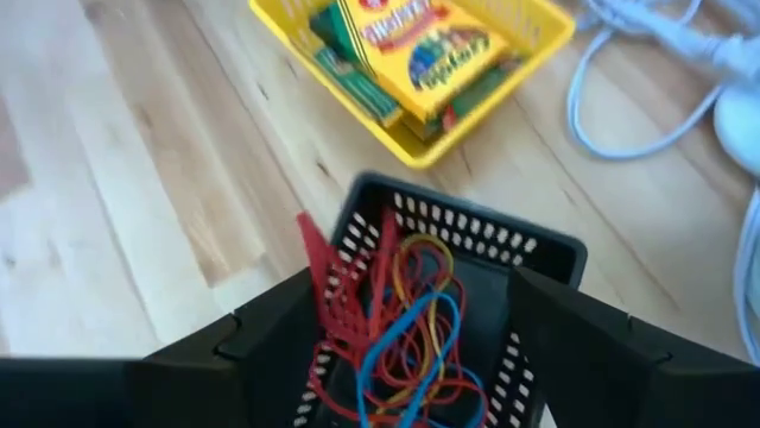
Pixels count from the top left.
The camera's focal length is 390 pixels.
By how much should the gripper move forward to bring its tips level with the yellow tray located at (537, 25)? about 13.8 centimetres
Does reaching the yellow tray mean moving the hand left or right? right
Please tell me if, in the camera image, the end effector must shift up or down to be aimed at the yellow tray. up
